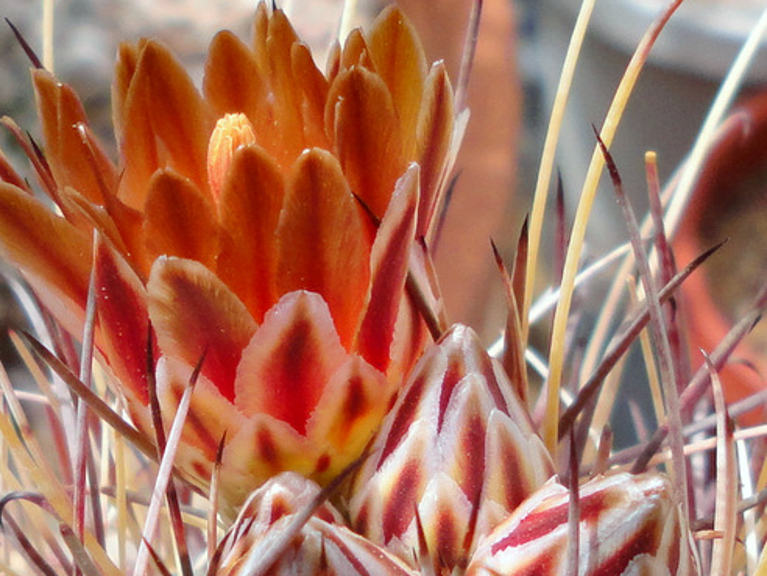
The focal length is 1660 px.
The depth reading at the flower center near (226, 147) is 112 millimeters.
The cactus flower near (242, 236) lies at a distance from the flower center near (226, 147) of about 7 millimeters.
